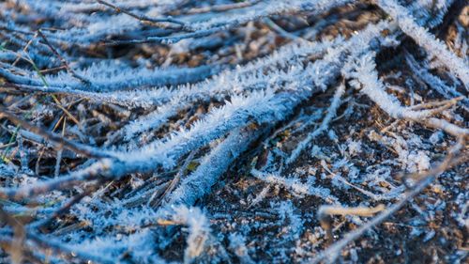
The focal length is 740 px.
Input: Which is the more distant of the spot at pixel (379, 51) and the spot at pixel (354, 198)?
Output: spot at pixel (379, 51)
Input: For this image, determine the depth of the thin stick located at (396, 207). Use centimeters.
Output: 51.3
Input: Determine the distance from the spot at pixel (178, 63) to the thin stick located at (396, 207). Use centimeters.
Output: 27.9
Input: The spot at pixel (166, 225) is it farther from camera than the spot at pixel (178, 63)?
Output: no
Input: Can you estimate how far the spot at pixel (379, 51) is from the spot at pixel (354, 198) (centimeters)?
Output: 15.5
